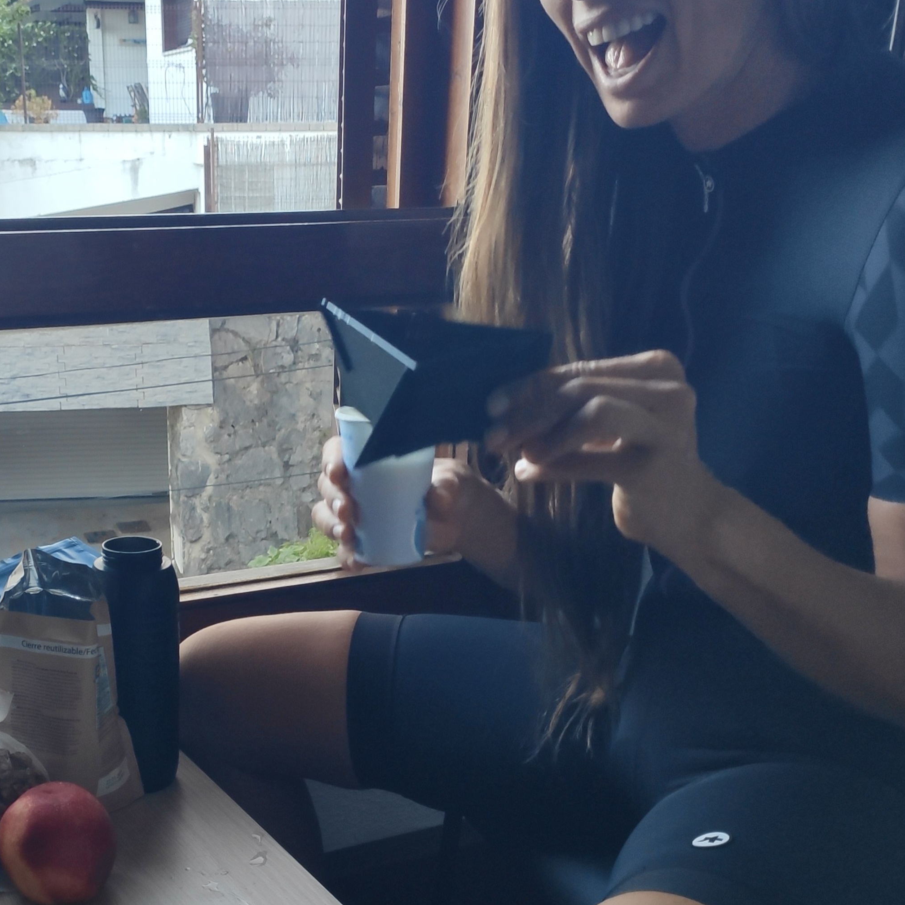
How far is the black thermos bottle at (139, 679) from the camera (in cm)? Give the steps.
Edges: (131, 536), (166, 786)
Actual size ~ 22.5 cm
Size in pixels = sqrt((166 - 131)**2 + (786 - 536)**2) = 252 px
Focal length ~ 1220 px
Distance = focal length * actual size / size in pixels = 1220 * 22.5 / 252 = 108.9 cm
